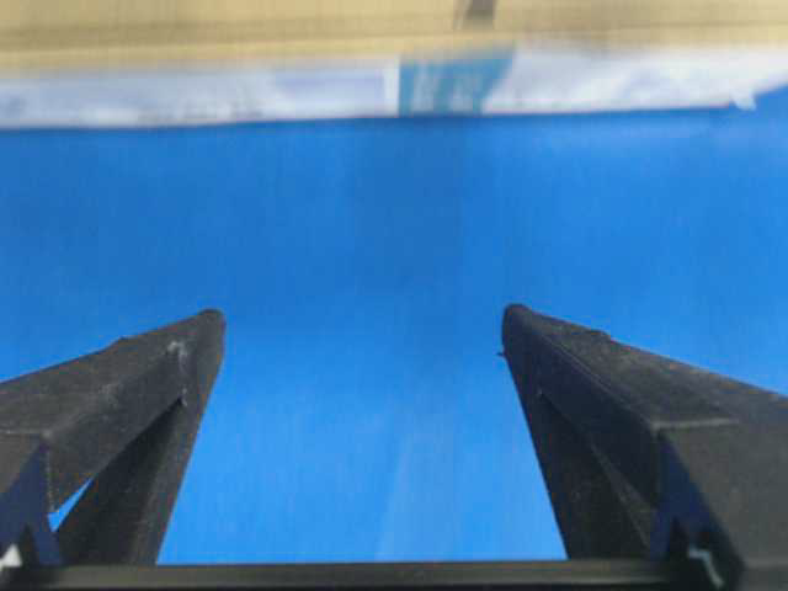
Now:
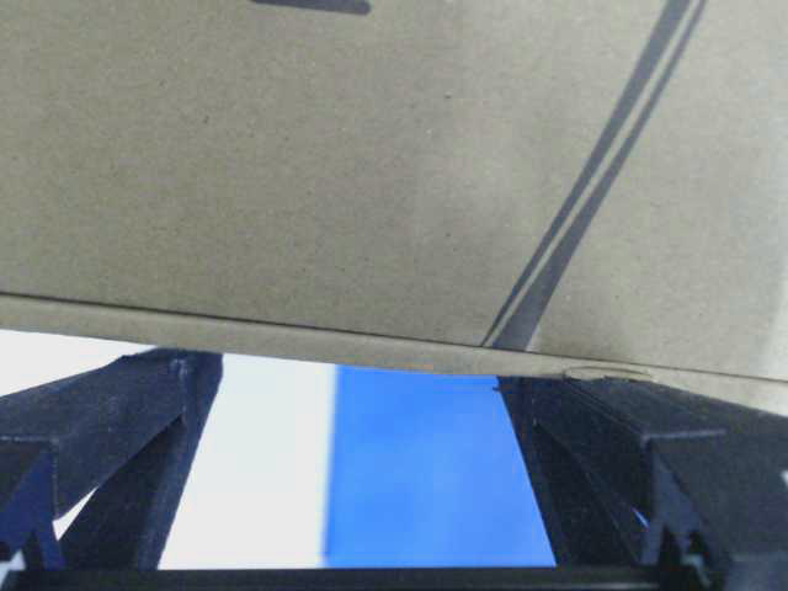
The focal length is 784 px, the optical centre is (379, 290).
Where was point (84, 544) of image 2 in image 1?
on the gripper
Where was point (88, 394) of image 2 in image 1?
on the gripper
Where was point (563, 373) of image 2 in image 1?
moved
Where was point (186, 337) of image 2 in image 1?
moved
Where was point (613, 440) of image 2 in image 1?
on the gripper
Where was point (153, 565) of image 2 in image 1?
on the gripper
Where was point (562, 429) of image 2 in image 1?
on the gripper
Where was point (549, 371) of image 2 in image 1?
moved
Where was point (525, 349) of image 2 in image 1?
moved
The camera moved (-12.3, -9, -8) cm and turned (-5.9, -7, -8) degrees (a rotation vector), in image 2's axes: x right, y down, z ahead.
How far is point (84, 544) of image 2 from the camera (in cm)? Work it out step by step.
Same point in image 1: it moves with the camera, so can't triangulate
Estimated depth ≈ 12.4 cm
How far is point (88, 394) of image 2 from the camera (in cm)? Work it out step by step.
Same point in image 1: it moves with the camera, so can't triangulate
Estimated depth ≈ 11.5 cm
